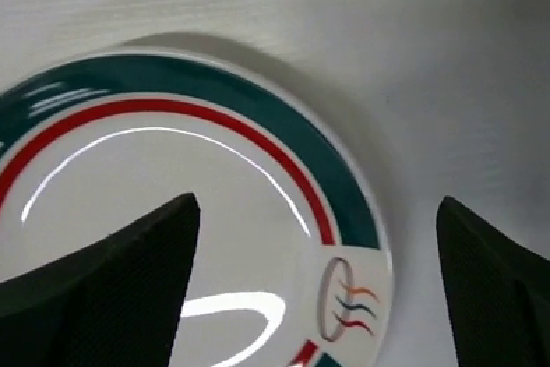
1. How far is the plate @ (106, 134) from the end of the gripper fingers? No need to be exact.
around 0.13 metres
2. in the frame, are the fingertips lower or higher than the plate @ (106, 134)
lower
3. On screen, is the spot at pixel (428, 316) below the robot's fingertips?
yes
